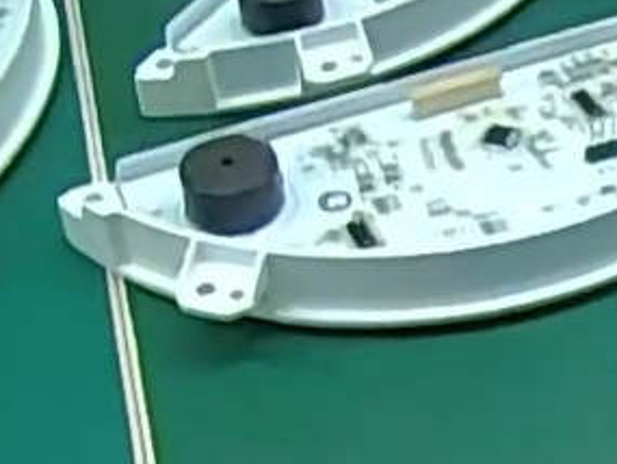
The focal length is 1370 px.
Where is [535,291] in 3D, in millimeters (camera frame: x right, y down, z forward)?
(46, 12, 279)

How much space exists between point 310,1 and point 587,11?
0.079 metres

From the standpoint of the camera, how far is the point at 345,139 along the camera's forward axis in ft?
1.014

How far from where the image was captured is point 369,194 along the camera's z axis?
294 millimetres

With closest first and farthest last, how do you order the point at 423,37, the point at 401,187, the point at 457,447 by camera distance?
1. the point at 457,447
2. the point at 401,187
3. the point at 423,37

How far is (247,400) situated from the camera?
0.278m

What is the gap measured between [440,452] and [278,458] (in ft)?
0.106

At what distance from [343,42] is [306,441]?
107 millimetres

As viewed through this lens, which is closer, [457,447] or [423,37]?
[457,447]

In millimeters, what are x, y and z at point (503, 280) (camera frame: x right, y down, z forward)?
(39, 10, 277)

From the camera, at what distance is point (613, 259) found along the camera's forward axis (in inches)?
11.04

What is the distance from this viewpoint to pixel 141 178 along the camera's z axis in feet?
0.998

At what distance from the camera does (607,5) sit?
36.8 centimetres

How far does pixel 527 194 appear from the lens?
0.287 meters

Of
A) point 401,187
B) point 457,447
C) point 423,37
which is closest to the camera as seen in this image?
point 457,447

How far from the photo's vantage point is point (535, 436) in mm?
267

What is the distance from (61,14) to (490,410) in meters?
0.178

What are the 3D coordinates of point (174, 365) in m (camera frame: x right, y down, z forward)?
(-0.028, 0.028, 0.283)

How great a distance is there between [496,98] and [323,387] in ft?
0.271

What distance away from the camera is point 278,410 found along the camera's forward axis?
27.7cm

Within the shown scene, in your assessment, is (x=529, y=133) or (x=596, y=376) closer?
(x=596, y=376)

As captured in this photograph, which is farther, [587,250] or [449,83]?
[449,83]

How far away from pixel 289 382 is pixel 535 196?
2.55 inches
